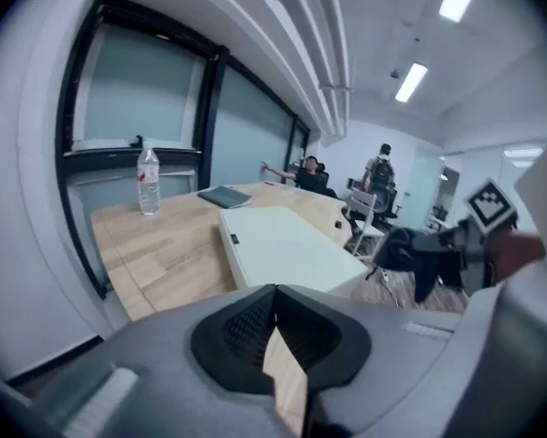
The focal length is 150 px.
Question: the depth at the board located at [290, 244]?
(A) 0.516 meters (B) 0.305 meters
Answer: B

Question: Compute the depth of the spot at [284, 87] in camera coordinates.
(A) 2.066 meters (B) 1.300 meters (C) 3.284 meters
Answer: B

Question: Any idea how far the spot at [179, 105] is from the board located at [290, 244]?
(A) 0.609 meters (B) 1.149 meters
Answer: B

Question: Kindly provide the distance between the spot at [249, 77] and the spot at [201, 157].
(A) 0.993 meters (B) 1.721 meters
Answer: A

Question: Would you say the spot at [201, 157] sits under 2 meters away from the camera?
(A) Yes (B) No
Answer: A

